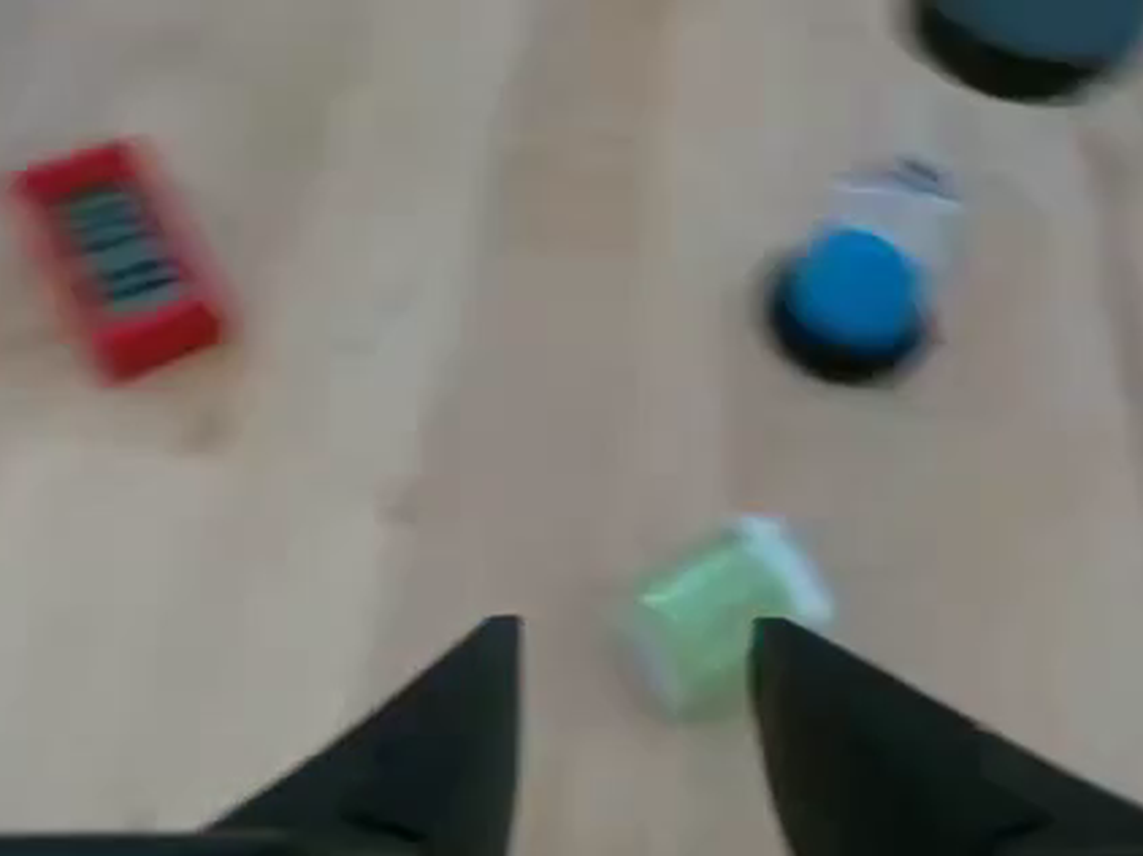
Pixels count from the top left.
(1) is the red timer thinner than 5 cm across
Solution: yep
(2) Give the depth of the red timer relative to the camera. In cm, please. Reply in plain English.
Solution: Approximately 21.9 cm.
